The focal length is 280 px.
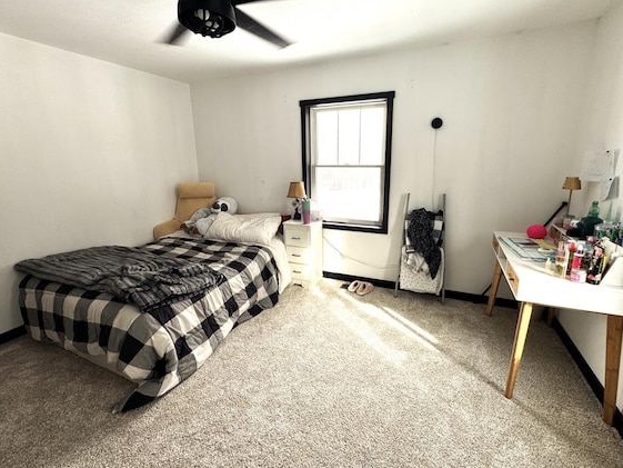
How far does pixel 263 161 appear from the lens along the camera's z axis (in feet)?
11.0

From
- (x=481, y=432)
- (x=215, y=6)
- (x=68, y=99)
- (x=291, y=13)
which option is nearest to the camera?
(x=215, y=6)

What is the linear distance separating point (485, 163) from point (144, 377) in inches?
118

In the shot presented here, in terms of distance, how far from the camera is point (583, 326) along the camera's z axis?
6.13 ft

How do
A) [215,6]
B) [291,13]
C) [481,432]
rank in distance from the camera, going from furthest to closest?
1. [291,13]
2. [481,432]
3. [215,6]

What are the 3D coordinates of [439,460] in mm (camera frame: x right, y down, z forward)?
(589, 1039, 1340)

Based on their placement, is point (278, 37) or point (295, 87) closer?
point (278, 37)

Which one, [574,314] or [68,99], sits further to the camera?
[68,99]

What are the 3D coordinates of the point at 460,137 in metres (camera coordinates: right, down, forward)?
(1.34, -0.88, 2.47)

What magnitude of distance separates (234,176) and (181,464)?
2878 millimetres

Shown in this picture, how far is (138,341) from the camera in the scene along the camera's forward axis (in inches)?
64.7

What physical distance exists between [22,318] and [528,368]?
3771mm

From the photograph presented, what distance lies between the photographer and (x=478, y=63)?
7.52ft

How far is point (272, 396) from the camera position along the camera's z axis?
1.72 meters

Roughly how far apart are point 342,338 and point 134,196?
8.71ft

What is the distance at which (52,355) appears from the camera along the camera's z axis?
6.99ft

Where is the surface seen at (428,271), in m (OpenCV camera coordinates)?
(1.08, 0.34, 2.62)

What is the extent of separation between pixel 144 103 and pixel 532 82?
3.73 metres

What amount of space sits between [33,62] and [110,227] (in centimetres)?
149

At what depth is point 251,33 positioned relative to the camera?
2003 mm

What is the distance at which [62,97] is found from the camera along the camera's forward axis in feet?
7.91

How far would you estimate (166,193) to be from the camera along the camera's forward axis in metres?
3.42

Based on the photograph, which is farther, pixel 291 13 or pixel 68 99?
pixel 68 99
